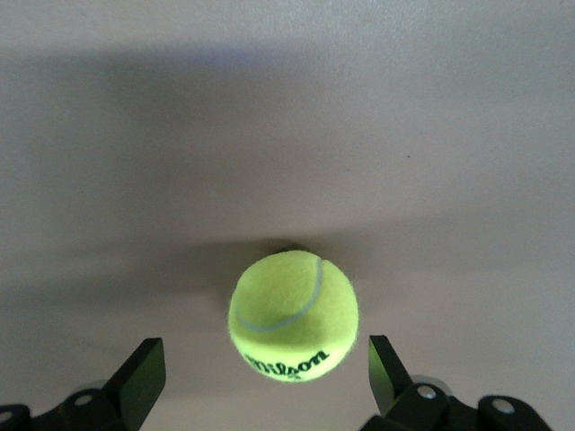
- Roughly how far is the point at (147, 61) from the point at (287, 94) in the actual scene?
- 64 millimetres.
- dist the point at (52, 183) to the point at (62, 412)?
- 122 millimetres.
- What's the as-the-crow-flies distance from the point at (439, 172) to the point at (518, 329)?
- 146 millimetres.
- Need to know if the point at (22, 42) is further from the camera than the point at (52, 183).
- No.
